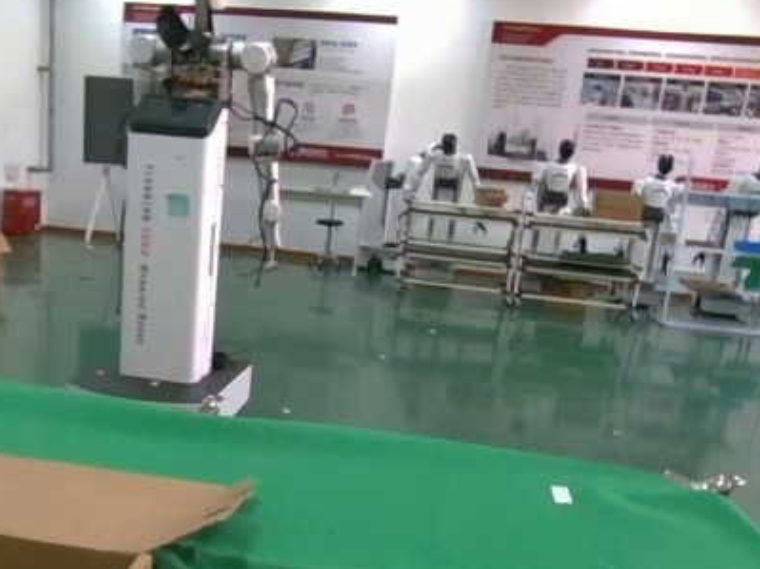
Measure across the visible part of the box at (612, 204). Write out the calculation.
True size ≈ 34.8 cm
Opposite edges: (594, 202), (641, 209)
Apparent size = sqrt((641 - 594)^2 + (209 - 202)^2) = 48 px
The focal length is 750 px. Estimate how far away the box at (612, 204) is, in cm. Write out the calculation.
Depth = focal length * true size / apparent size = 750 * 34.8 / 48 = 543.7 cm
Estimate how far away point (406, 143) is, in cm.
643.6
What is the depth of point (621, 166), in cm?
616.3
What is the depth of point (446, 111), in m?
6.312
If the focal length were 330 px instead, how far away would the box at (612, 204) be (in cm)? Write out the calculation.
Depth = focal length * true size / apparent size = 330 * 34.8 / 48 = 239.2 cm
